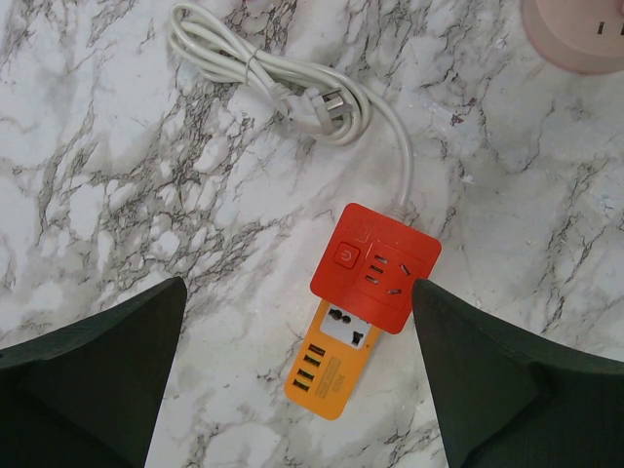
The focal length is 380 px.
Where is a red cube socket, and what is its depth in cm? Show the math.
Position in the image: (373, 260)
Edges: (351, 312), (397, 221)
Apparent size = √((397 − 351)² + (312 − 221)²) = 102 px
Physical size ≈ 5.8 cm
Depth = focal length × physical size ÷ apparent size = 380 × 5.8 ÷ 102 = 21.6 cm
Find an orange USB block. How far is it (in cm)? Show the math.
Position in the image: (338, 341)
Edges: (301, 347), (358, 375)
Apparent size = √((358 − 301)² + (375 − 347)²) = 64 px
Physical size ≈ 4.7 cm
Depth = focal length × physical size ÷ apparent size = 380 × 4.7 ÷ 64 = 27.9 cm
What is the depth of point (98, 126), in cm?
36.6
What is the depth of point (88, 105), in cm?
36.9
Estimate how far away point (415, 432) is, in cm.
30.5
